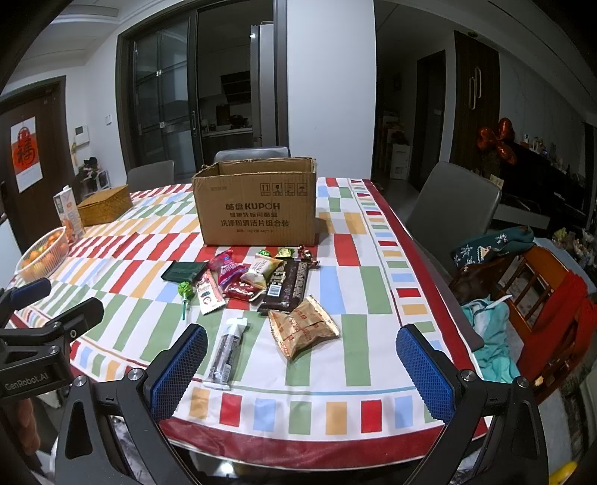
What's the range from the camera to the point located at [286, 285]?

343 mm

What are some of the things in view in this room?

Cardboard box, snack packets, chairs, basket, clothes

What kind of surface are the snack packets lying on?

They are lying on a table covered with a colourful patterned tablecloth with a dark red border.

Give the range difference of the open cardboard box located at [258, 209] relative to the brown crinkly bag located at [302, 327].

151 mm

Between the open cardboard box located at [258, 209] and the brown crinkly bag located at [302, 327], what's the distance?

239 mm

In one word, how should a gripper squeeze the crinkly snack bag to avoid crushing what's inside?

Gently

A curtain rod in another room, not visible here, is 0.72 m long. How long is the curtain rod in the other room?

The curtain rod is 0.72 m long.

